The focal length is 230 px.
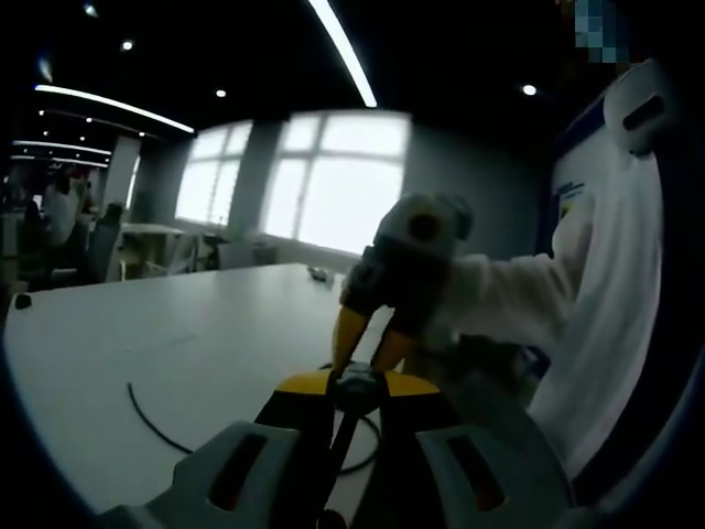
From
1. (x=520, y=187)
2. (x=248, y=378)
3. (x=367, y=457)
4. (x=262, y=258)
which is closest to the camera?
(x=367, y=457)

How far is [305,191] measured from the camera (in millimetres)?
2663

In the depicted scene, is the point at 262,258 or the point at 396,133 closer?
the point at 396,133

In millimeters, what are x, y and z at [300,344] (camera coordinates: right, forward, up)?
(-175, 690, -249)

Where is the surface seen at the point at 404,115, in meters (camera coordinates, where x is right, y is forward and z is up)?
(0.565, 2.242, 1.732)

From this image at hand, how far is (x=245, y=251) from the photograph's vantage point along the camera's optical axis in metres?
1.644

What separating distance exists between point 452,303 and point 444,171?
2.311 m

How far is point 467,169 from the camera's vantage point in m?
2.106

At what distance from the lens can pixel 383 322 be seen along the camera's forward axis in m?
1.067

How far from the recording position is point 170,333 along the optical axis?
49.6 cm

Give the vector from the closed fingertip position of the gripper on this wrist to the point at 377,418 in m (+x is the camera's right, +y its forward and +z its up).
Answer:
(0.042, 0.301, -0.266)

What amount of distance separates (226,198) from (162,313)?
291.7cm

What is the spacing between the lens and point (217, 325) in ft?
2.121

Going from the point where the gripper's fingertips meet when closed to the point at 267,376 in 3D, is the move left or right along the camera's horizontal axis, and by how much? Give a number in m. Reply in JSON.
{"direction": "left", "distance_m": 0.216}

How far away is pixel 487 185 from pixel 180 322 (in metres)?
2.650

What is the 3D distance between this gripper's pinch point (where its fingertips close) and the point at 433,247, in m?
0.132

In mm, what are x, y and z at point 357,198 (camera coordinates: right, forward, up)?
(18, 2509, 737)

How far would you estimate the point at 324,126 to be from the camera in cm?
250.6

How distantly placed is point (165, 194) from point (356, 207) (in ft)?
13.255

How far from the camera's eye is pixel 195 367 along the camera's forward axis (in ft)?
1.357

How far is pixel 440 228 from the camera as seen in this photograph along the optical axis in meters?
0.195

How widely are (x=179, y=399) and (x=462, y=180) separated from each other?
2.613m

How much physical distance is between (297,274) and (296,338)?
1.047 metres

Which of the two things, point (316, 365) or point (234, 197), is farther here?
point (234, 197)

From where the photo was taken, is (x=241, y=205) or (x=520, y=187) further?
(x=241, y=205)

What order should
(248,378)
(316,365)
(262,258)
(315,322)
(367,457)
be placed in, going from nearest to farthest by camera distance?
(367,457), (248,378), (316,365), (315,322), (262,258)

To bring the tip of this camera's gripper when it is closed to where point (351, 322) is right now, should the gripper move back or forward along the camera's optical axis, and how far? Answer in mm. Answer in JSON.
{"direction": "forward", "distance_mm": 49}
